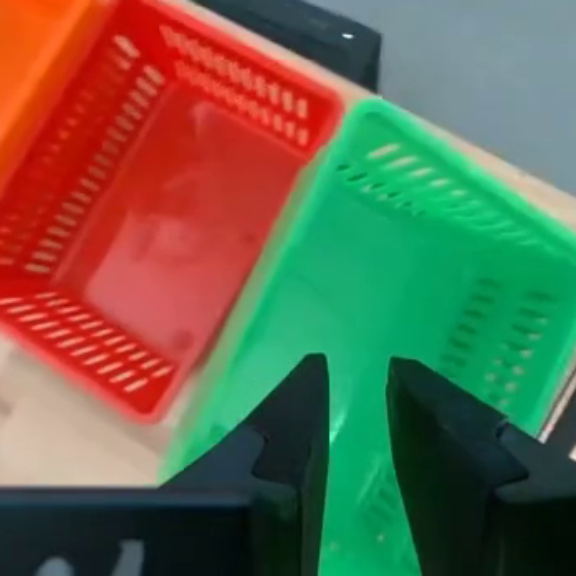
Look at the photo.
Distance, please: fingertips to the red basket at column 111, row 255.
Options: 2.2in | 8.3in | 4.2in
8.3in
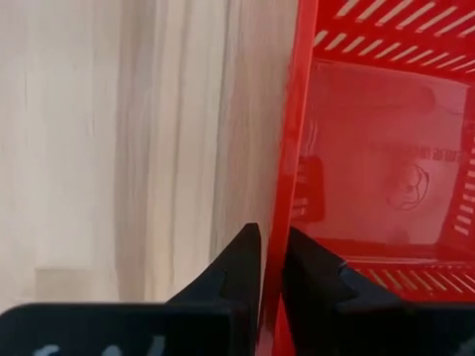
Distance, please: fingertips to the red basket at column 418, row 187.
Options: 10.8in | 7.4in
7.4in
